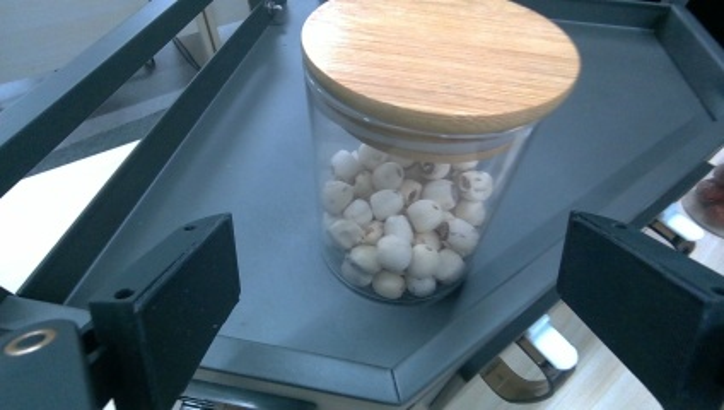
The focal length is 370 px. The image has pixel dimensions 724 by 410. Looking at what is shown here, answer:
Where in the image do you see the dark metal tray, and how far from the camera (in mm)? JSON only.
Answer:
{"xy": [256, 197], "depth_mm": 178}

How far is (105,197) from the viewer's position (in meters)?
0.16

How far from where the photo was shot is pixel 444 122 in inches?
2.99

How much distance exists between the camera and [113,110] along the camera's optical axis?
145.2 cm

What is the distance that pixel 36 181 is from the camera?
0.34 meters

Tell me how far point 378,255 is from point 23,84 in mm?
1545

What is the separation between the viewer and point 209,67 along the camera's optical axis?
0.23 m

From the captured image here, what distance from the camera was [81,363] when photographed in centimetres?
5.1

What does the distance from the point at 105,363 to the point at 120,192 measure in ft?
0.44

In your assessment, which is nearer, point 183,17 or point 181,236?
point 181,236

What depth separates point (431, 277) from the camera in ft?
0.43

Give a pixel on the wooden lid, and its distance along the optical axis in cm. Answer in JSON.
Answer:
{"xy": [439, 55], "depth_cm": 9.1}

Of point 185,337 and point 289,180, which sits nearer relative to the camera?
point 185,337

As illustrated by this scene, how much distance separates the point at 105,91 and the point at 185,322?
0.15 metres

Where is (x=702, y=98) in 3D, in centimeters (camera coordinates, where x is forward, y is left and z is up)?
(23.2, -21.5, 6.8)

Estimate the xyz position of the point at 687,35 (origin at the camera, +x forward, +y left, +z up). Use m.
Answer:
(0.256, -0.226, 0.118)

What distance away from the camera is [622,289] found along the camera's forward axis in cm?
7.6

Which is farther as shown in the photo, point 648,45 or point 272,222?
point 648,45

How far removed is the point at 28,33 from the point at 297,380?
1.49 metres
